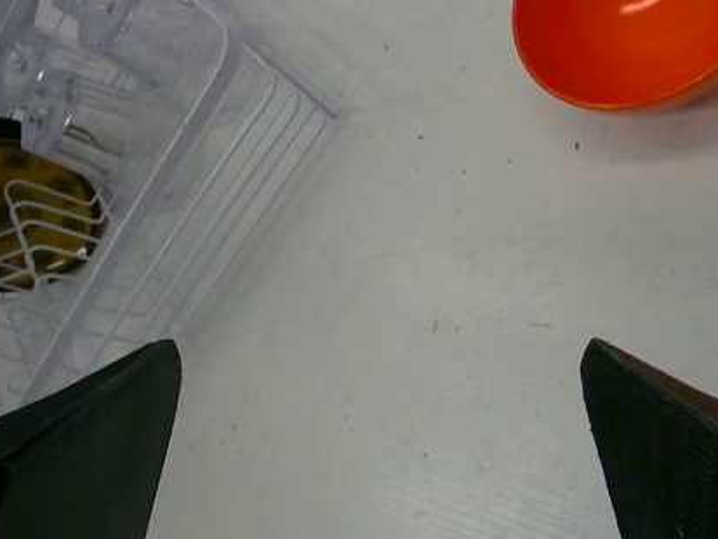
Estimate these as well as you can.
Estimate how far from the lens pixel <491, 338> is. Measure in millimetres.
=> about 346 mm
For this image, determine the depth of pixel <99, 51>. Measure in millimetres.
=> about 465 mm
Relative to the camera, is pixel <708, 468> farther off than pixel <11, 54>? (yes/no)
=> no
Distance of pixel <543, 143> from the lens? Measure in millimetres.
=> about 345 mm
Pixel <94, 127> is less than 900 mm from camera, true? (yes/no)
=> yes
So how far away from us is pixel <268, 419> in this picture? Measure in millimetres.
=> about 440 mm
